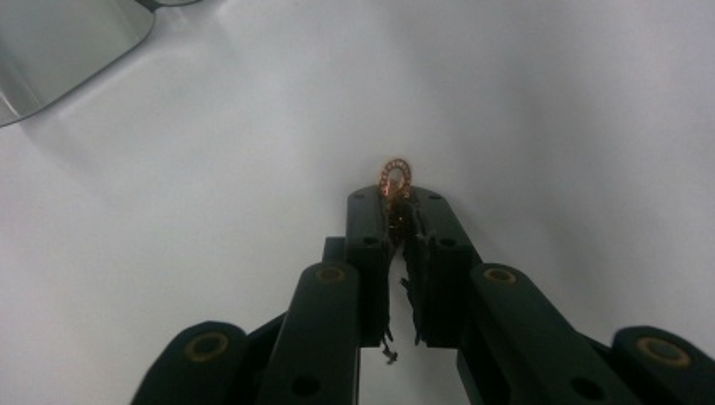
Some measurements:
Tell me how far into the scene pixel (594, 41) sits, measured from the camera. I need it in cm. Just the number.
10.1
How much is the distance from pixel (530, 66) to pixel (670, 27)? I need it in cm. Just the number.
3.9
If I'm looking through this camera, how far away is pixel (596, 225)? I need it in cm. Just the number.
11.2
How far is pixel (530, 66) from me, looking through this camera? I need it in cm. Just the number.
10.2
6 centimeters — is pixel (496, 181) closer than that to the camera? Return a boolean.
False
I'm checking: pixel (714, 228) further than 21 centimeters from the camera? Return a boolean.
False
How far from the camera would you say pixel (430, 372) is? I need it in cm. Just the number.
12.2
What depth does the camera see pixel (670, 27) at? I need it in cm. Just the number.
10.0
